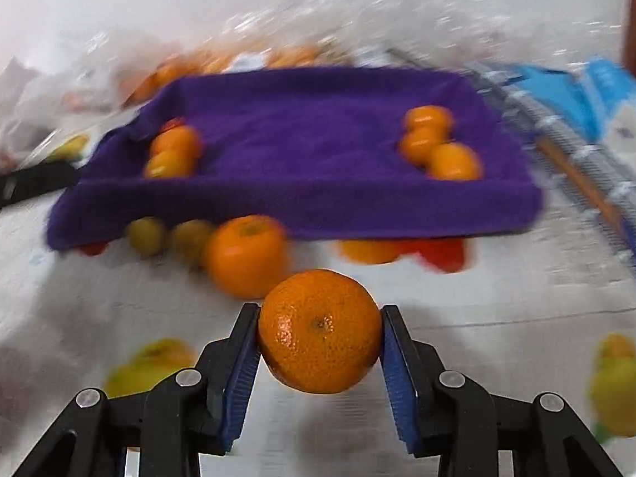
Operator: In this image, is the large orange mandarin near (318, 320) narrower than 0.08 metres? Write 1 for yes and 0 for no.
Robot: 1
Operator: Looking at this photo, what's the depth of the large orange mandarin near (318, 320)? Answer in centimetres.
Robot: 10.0 centimetres
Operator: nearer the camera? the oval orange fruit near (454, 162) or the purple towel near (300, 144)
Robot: the oval orange fruit
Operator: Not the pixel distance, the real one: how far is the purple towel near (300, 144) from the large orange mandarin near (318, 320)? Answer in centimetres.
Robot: 20.5 centimetres
